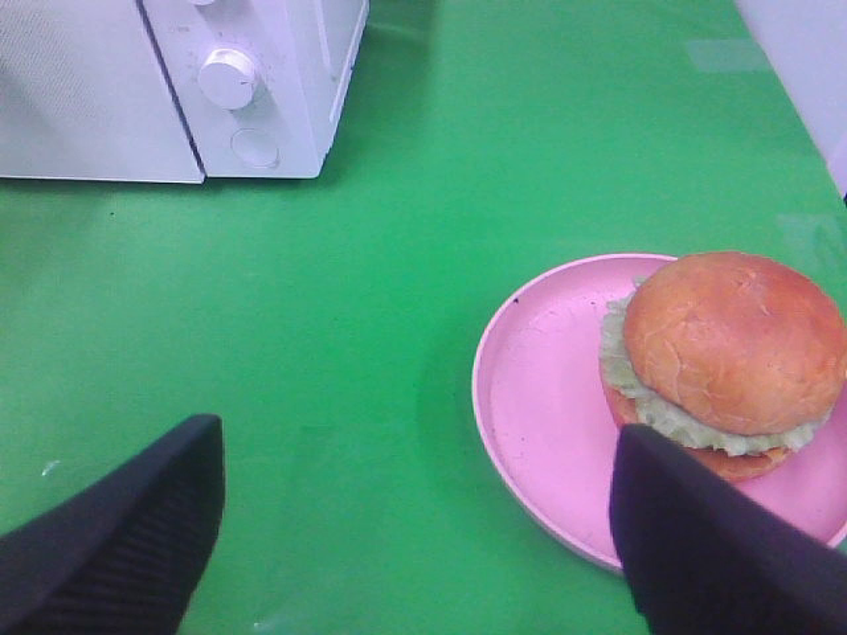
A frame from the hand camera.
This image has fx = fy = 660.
Euclidean distance, fingertips → the pink plate at (x=544, y=396)? Use a full sentence. Answer: The straight-line distance between the gripper tips and the pink plate at (x=544, y=396) is 28.9 centimeters.
Find: distance between gripper tips and the burger at (x=727, y=357). Use a full sentence. Answer: Measured from the fingertips, the burger at (x=727, y=357) is 23.2 centimeters away.
